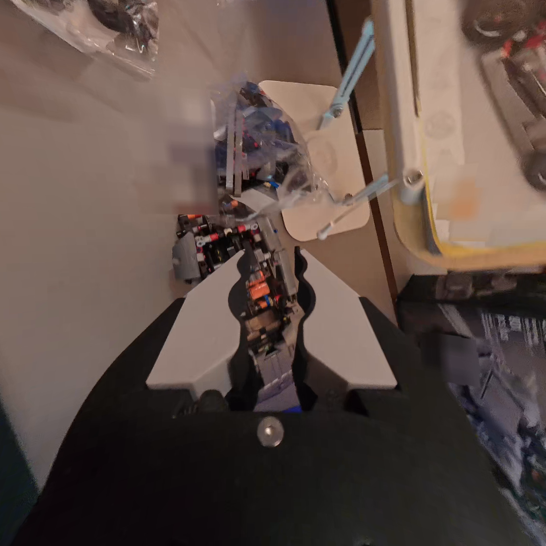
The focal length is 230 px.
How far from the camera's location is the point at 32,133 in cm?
21.7

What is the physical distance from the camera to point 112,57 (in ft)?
0.80

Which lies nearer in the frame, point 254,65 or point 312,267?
point 312,267

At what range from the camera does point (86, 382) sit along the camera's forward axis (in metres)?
0.23

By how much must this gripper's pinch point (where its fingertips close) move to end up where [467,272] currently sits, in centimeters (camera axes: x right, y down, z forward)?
(30.3, 1.5, 20.6)

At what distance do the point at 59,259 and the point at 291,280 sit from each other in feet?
0.79

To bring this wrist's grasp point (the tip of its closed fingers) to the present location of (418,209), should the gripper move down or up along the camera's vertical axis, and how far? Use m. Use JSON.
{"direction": "up", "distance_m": 0.039}

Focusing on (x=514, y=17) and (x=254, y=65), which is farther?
(x=254, y=65)

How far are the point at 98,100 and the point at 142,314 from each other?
0.754 feet

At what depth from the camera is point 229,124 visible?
27.2 centimetres

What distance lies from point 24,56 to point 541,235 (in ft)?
1.47

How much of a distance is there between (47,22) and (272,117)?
0.710 ft

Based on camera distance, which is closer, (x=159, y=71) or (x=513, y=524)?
(x=513, y=524)

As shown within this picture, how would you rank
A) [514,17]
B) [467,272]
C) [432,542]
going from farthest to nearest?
[467,272], [514,17], [432,542]

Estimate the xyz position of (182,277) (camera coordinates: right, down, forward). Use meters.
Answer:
(-0.091, 0.004, 0.229)

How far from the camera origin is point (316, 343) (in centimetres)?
7.4

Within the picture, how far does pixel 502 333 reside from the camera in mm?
287

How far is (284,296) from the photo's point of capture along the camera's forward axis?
0.29 m

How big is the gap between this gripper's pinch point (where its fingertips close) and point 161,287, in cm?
17.0

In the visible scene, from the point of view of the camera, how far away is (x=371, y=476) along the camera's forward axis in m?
0.04

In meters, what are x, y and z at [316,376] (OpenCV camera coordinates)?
(0.013, 0.032, 0.070)

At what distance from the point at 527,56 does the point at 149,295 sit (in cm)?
36.0

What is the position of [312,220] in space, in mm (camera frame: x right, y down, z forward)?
(60, -79, 344)

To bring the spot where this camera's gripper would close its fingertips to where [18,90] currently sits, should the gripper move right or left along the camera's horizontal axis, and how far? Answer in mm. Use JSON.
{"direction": "left", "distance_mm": 238}

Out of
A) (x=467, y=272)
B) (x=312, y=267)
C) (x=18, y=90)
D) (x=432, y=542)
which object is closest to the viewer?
(x=432, y=542)

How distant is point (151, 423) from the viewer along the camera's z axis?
0.177ft

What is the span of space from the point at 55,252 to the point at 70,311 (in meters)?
0.06
